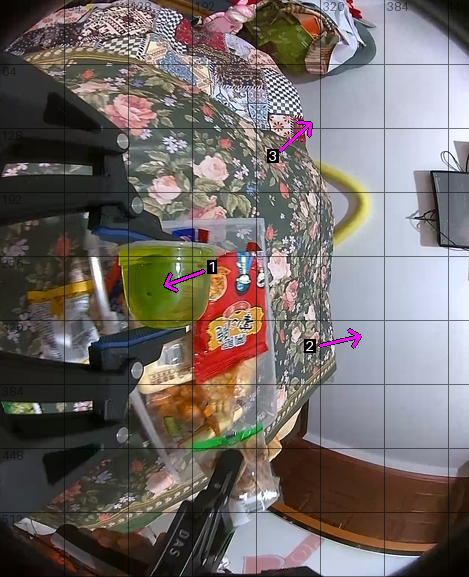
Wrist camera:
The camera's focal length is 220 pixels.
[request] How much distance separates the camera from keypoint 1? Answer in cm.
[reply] The depth is 9.2 cm.
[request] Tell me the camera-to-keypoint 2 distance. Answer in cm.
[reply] Close to 131.4 cm.
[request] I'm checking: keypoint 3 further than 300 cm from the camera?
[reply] No.
